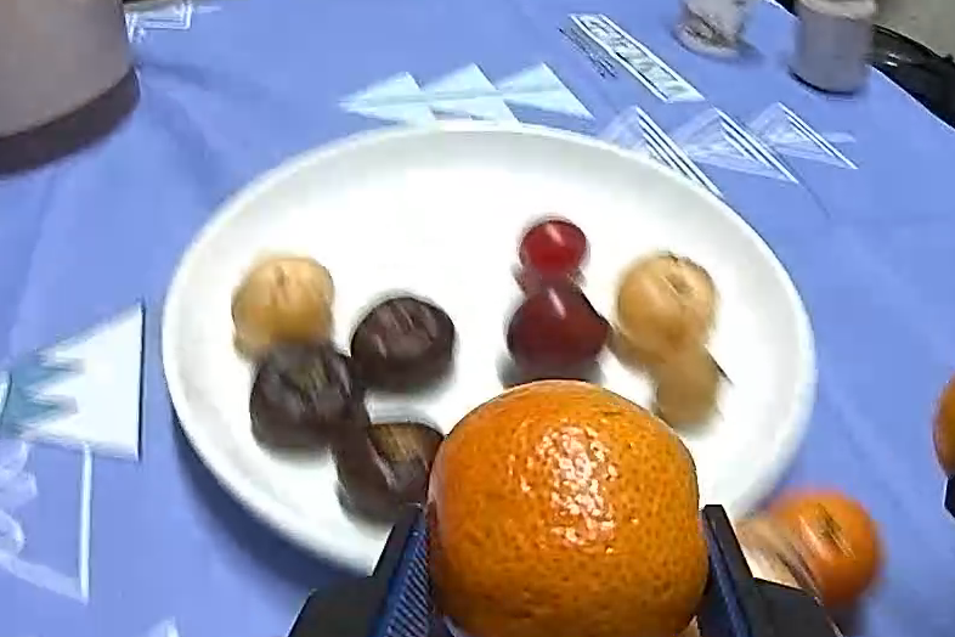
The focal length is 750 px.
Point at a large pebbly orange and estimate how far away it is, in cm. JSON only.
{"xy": [569, 536], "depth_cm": 9.2}
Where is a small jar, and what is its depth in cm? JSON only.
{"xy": [832, 32], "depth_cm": 53.2}
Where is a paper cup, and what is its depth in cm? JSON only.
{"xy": [721, 1], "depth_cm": 56.1}
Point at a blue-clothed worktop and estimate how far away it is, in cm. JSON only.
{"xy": [927, 263], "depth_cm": 40.1}
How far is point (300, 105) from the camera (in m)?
0.46
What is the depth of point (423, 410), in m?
0.28
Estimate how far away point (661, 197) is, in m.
0.37
